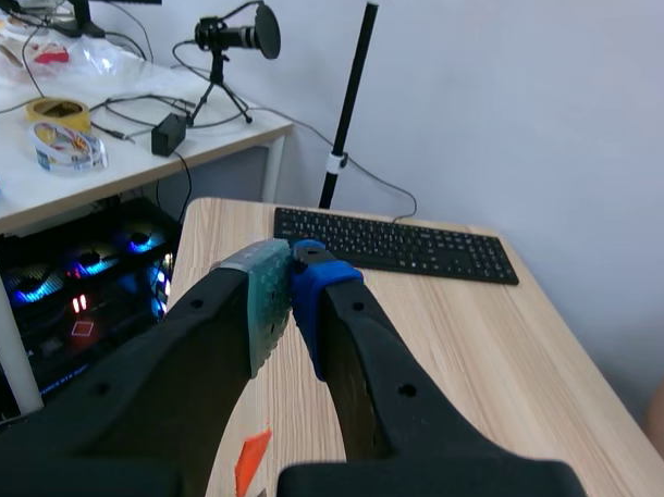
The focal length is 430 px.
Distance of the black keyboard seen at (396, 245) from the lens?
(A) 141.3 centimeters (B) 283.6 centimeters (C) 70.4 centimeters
(C) 70.4 centimeters
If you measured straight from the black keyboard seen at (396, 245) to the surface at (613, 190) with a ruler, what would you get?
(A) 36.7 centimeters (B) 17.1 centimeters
(A) 36.7 centimeters
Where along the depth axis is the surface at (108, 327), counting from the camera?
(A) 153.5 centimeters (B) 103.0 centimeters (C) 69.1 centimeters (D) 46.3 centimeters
(B) 103.0 centimeters
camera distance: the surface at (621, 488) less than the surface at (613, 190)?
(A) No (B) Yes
(B) Yes
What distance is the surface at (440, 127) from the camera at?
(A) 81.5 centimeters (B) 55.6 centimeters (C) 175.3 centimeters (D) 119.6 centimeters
(A) 81.5 centimeters
